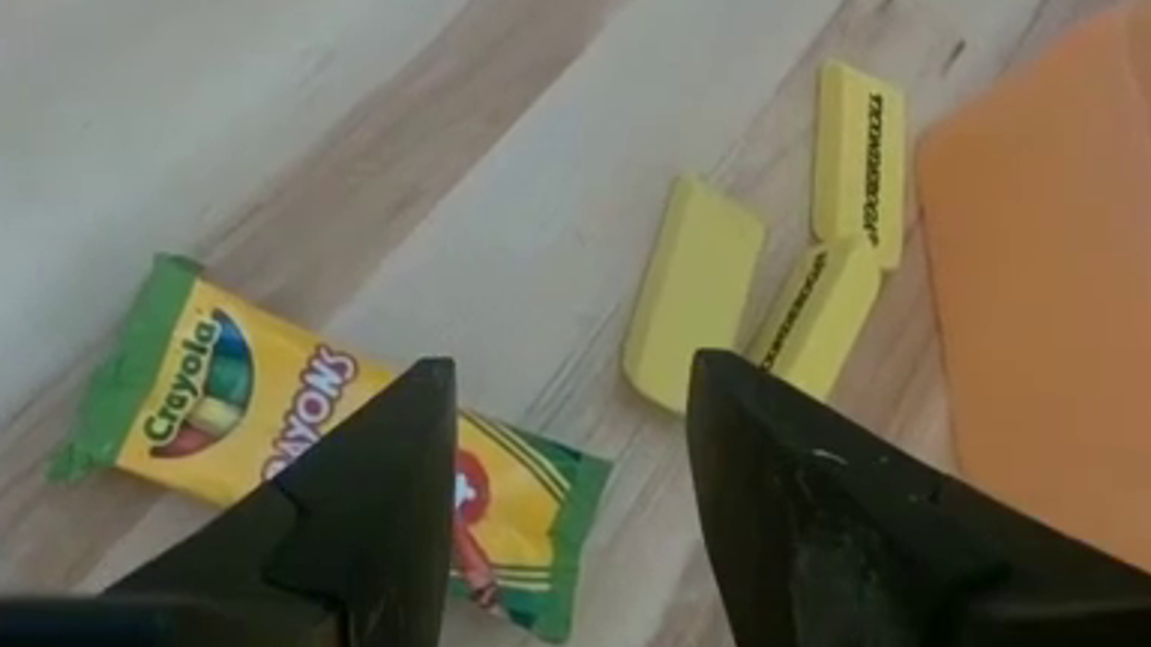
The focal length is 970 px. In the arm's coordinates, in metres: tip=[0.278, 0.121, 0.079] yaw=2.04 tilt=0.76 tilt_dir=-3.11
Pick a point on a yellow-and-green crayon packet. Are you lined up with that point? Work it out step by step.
Yellow-and-green crayon packet: at (253, 396)
Where the gripper would land if lowered straight down: (375, 461)
Offset right in the picture ≈ -0.027 m
Offset up in the picture ≈ 0.008 m
Picture right, in the arm's axes = (cos(yaw), sin(yaw)) = (cos(2.04), sin(2.04)) = (-0.452, 0.892)
Picture up, in the arm's axes = (-sin(yaw), cos(yaw)) = (-0.892, -0.452)
Move = offset right · picture right + offset up · picture up = -0.027 · (-0.452, 0.892) + 0.008 · (-0.892, -0.452) = (0.005, -0.028) m
Target = tip + move = (0.278, 0.121) + (0.005, -0.028) = (0.283, 0.093) m
Length of the move = √(0.005² + (-0.028)²) = 0.028 m
Lined up (within 0.02 m)? 0.028 ≥ 0.02, so no
